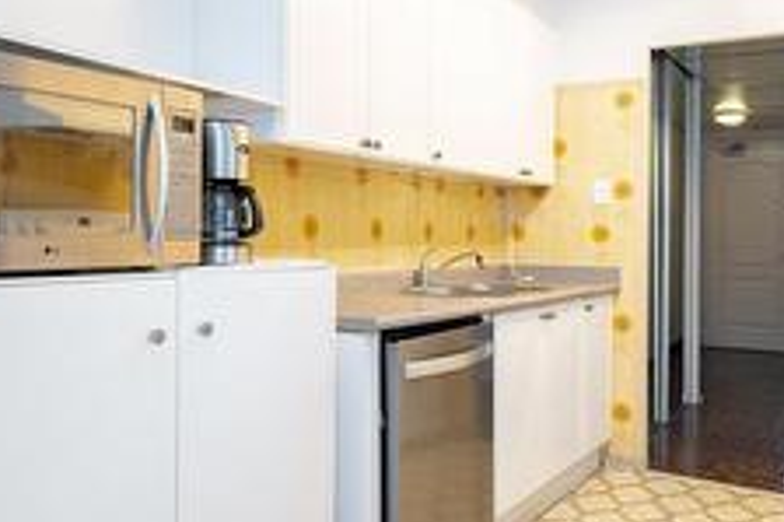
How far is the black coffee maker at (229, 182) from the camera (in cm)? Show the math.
Edges: (233, 119), (232, 264)
Physical size ≈ 33.7 cm
Size in pixels = √((233 − 232)² + (264 − 119)²) = 145 px
Focal length ≈ 790 px
Distance = focal length × physical size / size in pixels = 790 × 33.7 / 145 = 183.6 cm
